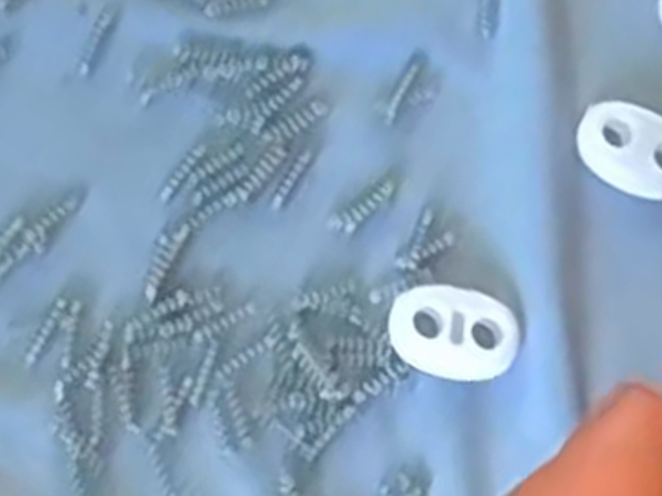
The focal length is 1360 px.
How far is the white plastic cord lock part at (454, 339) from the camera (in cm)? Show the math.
Edges: (387, 331), (521, 331)
Physical size ≈ 2.3 cm
Size in pixels = 521 − 387 = 134 px
Depth = focal length × physical size ÷ size in pixels = 1360 × 2.3 ÷ 134 = 23.3 cm
